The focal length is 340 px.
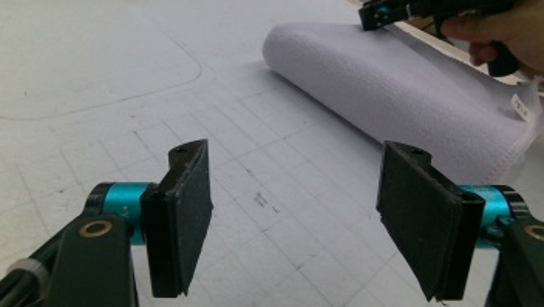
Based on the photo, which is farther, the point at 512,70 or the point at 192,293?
the point at 512,70

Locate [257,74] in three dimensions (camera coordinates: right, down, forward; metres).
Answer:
(-0.012, -0.065, 0.278)

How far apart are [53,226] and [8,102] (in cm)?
9.8

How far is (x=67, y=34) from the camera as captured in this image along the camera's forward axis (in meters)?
0.258

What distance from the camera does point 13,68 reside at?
0.212 m

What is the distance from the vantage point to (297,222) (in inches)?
6.81

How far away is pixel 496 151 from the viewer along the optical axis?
189mm

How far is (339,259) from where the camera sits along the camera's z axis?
0.162 metres

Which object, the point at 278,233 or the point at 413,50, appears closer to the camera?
the point at 278,233

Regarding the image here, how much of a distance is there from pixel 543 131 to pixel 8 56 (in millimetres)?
450

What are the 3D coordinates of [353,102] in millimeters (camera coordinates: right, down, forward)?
(56, -36, 235)

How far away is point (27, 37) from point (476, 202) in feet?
0.986

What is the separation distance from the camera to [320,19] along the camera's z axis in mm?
420

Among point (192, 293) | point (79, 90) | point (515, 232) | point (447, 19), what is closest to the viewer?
point (515, 232)

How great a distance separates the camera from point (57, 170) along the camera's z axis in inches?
6.40

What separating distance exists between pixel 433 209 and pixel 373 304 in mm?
90

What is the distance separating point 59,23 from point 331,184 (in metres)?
0.255

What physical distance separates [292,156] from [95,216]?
15.1cm

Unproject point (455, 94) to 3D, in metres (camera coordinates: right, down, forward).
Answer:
(0.120, -0.039, 0.222)

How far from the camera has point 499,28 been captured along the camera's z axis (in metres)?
0.279

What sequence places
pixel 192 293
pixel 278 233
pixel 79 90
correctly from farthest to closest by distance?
pixel 79 90, pixel 278 233, pixel 192 293

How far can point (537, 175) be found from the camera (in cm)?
26.1
